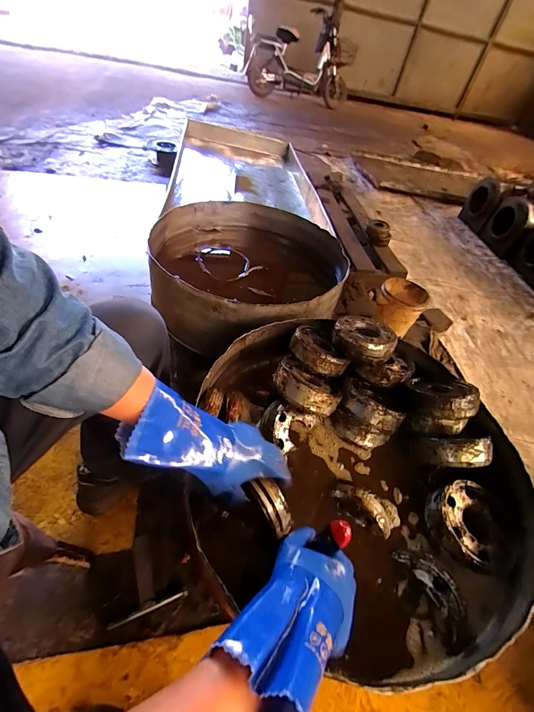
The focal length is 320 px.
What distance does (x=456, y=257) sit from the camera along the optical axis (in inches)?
56.96

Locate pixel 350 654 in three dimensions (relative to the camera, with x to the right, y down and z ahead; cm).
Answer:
(9.8, 34.9, 37.9)

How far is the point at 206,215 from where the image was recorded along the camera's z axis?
3.251 ft

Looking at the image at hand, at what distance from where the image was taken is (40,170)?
1669 millimetres

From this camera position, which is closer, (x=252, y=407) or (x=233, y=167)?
(x=252, y=407)

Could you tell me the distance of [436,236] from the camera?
1537 millimetres

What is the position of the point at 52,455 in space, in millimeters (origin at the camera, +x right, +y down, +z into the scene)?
(-489, 226, 740)

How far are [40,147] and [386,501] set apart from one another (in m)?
2.349

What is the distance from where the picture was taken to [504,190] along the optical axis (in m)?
1.391

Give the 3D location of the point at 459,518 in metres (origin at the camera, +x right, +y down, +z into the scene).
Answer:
(0.280, 0.236, 0.472)

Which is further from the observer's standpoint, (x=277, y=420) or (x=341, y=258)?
(x=341, y=258)

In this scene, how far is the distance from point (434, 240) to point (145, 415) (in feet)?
5.263

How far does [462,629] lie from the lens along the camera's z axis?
0.401 metres

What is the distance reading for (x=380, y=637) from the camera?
393 millimetres

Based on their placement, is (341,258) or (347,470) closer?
(347,470)

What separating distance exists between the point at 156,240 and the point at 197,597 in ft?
2.895

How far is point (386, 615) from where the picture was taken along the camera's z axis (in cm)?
40.8

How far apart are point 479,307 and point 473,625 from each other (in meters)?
1.186

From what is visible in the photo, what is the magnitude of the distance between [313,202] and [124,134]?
1.553m

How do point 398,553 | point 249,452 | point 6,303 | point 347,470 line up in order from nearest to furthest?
point 6,303, point 249,452, point 398,553, point 347,470

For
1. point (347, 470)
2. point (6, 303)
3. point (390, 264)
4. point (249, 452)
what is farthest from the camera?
point (390, 264)

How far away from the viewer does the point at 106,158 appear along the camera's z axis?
72.18 inches

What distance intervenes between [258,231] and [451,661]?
1.049 m
